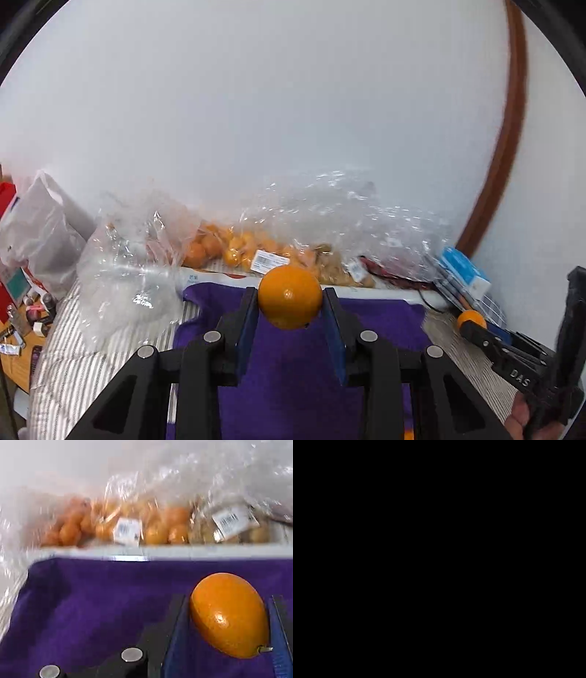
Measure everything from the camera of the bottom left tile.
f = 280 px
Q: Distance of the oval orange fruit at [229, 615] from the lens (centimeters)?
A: Depth: 10.6 cm.
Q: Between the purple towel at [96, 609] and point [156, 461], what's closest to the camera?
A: The purple towel at [96, 609] is closer.
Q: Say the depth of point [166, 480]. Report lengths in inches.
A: Approximately 16.2 in.
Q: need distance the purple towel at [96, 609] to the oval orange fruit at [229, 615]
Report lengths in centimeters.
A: ~25.5 cm
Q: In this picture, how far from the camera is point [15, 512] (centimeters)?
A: That's 38.8 cm.
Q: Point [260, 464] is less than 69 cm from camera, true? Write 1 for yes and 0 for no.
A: 1
